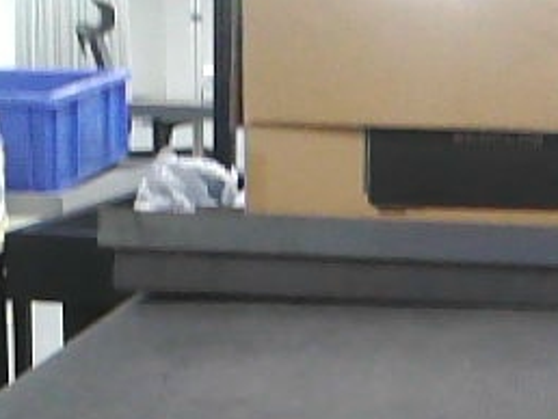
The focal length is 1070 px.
Q1. Pixel [366, 350] is less than 65 cm from camera, true? (Y/N)
A1. N

Q2. Tell me the distance from the camera to pixel [280, 301]. Answer in cm.
A2. 100.3 cm

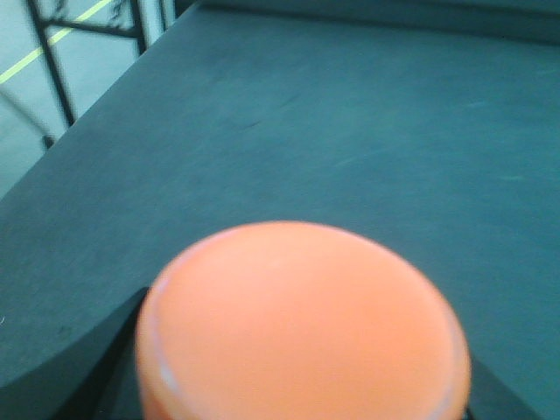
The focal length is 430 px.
Q3. Pixel [193, 304] is less than 5 cm from camera, true? (Y/N)
A3. N

Q4. Tell me the distance from the camera to pixel [269, 158]. Answer in cm.
A4. 39.4 cm

